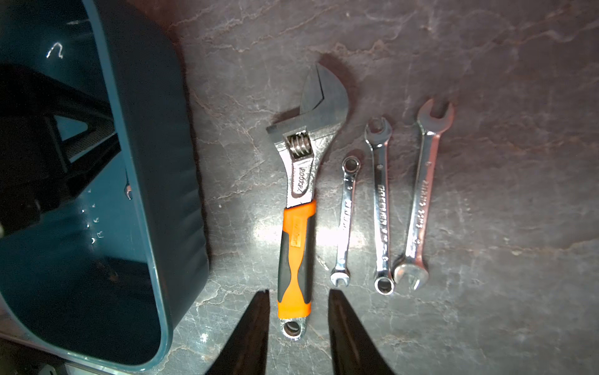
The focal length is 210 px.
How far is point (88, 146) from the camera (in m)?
0.165
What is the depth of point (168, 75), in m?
0.137
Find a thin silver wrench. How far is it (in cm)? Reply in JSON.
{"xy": [377, 139], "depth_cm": 13.9}
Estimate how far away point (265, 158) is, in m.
0.162
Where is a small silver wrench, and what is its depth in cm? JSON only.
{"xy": [408, 264], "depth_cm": 15.1}
